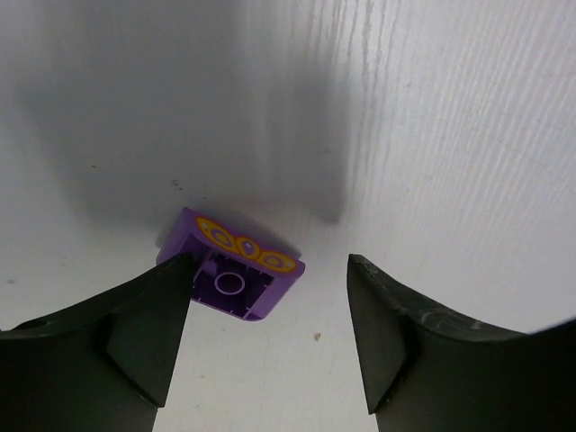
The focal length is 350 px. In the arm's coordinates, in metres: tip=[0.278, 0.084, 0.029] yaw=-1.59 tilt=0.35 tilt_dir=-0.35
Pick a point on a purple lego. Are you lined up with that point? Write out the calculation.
Purple lego: at (243, 276)
Where the gripper would land: (268, 259)
Gap right in the picture ≈ -0.011 m
Gap up in the picture ≈ -0.009 m
Picture right, in the arm's axes = (cos(yaw), sin(yaw)) = (cos(-1.59), sin(-1.59)) = (-0.019, -1.000)
Picture up, in the arm's axes = (-sin(yaw), cos(yaw)) = (1.000, -0.019)
Move = gap right · picture right + gap up · picture up = -0.011 · (-0.019, -1.000) + (-0.009) · (1.000, -0.019) = (-0.009, 0.011) m
Goal = tip + move = (0.278, 0.084) + (-0.009, 0.011) = (0.269, 0.095) m
Distance to move = √((-0.009)² + 0.011²) = 0.014 m
Lined up (within 0.02 m)? 0.014 < 0.02, so yes
